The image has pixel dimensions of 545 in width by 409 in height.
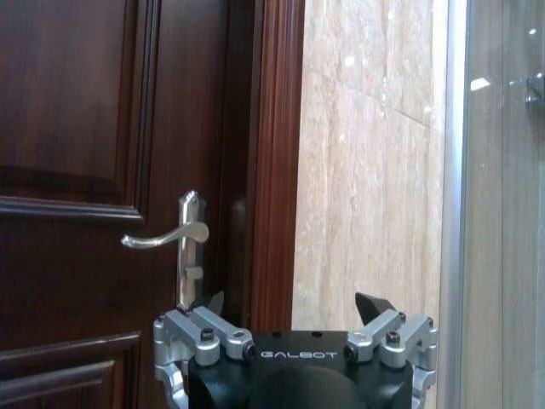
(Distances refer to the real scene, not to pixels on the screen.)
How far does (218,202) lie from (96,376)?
0.237 meters

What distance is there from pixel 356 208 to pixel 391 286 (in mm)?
148

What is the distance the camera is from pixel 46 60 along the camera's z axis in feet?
1.120

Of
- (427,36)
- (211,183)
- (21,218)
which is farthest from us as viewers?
(427,36)

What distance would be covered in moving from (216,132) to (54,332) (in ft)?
0.951

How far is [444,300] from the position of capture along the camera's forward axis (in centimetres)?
63.4

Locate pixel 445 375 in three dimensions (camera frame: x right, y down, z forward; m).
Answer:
(0.398, 0.293, 0.638)

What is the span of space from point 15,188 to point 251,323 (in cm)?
31.3

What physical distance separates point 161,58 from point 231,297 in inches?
11.16

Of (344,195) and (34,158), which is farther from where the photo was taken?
(344,195)

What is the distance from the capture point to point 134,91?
1.274 ft

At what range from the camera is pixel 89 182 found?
0.362 m

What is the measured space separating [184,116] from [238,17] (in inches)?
6.03

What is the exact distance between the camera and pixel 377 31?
49.3 centimetres

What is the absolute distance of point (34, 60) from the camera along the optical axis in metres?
0.336

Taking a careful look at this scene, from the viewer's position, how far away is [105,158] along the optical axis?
371 mm

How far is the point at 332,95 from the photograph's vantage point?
442mm

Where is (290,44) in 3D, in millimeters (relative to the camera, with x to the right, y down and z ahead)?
(23, -174, 397)

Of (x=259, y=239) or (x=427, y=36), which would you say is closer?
(x=259, y=239)

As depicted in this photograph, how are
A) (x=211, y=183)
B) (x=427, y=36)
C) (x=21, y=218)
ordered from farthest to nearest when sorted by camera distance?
1. (x=427, y=36)
2. (x=211, y=183)
3. (x=21, y=218)

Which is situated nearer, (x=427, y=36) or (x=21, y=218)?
(x=21, y=218)

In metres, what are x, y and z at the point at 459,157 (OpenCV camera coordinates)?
(0.439, -0.089, 0.654)

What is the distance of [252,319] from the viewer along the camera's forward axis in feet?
1.314
